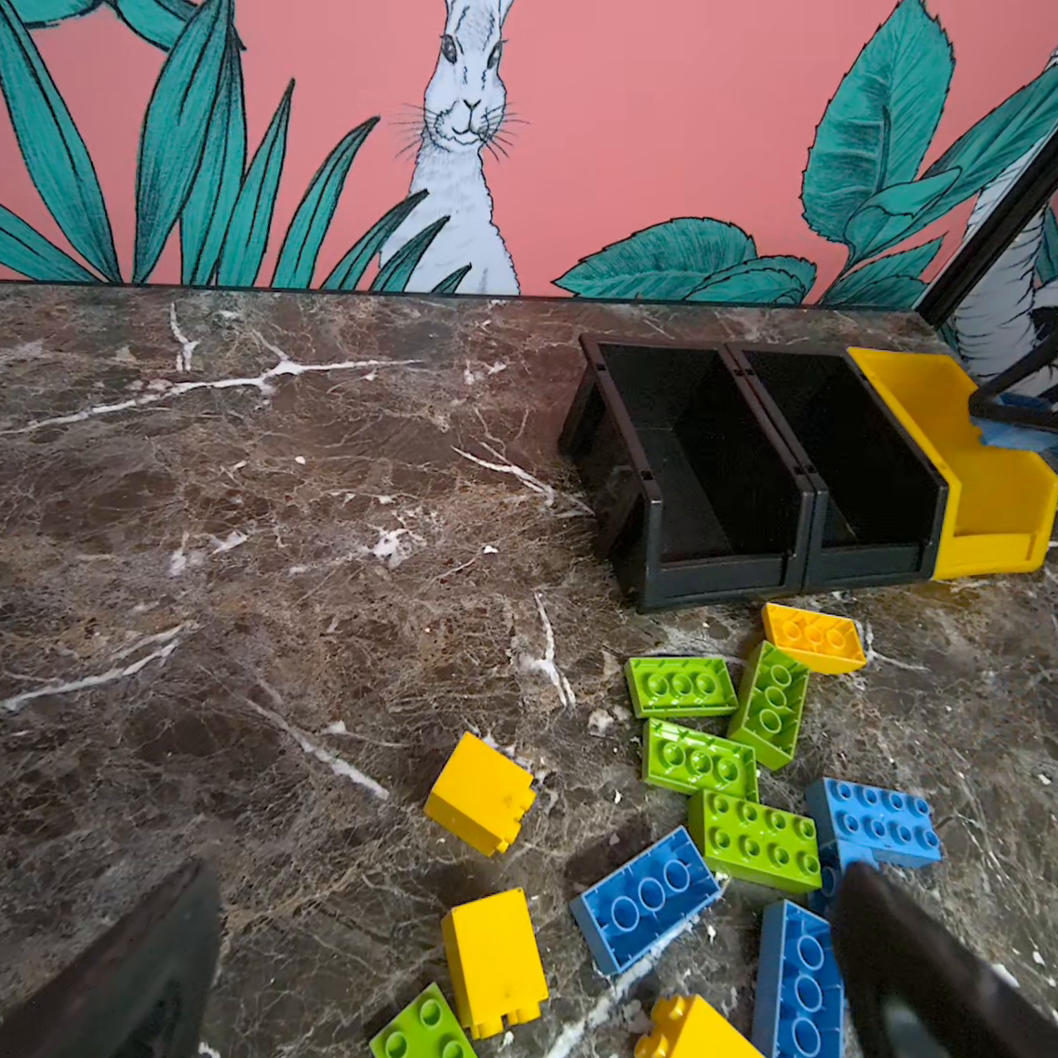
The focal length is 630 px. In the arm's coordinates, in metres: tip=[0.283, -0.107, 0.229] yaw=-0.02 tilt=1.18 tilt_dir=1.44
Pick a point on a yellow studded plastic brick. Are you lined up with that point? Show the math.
Yellow studded plastic brick: pixel (483, 796)
Where the gripper would land if lowered straight down: (384, 1026)
Gap right in the image ≈ 0.033 m
Gap up in the image ≈ 0.079 m
Image right, in the arm's axes = (cos(yaw), sin(yaw)) = (cos(-0.02), sin(-0.02)) = (1.000, -0.020)
Image up, in the arm's axes = (-sin(yaw), cos(yaw)) = (0.020, 1.000)
Move = gap right × image right + gap up × image up = 0.033 × (1.000, -0.020) + 0.079 × (0.020, 1.000) = (0.035, 0.078) m
Target = tip + move = (0.283, -0.107) + (0.035, 0.078) = (0.318, -0.029) m
Length of the move = √(0.035² + 0.078²) = 0.085 m
Lined up (within 0.02 m)? 0.085 ≥ 0.02, so no
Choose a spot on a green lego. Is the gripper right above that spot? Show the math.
Green lego: pixel (756, 843)
Where the gripper would land if lowered straight down: (384, 1026)
Gap right in the image ≈ 0.179 m
Gap up in the image ≈ 0.071 m
Image right, in the arm's axes = (cos(yaw), sin(yaw)) = (cos(-0.02), sin(-0.02)) = (1.000, -0.020)
Image up, in the arm's axes = (-sin(yaw), cos(yaw)) = (0.020, 1.000)
Move = gap right × image right + gap up × image up = 0.179 × (1.000, -0.020) + 0.071 × (0.020, 1.000) = (0.180, 0.067) m
Target = tip + move = (0.283, -0.107) + (0.180, 0.067) = (0.463, -0.040) m
Length of the move = √(0.180² + 0.067²) = 0.192 m
Lined up (within 0.02 m)? 0.192 ≥ 0.02, so no
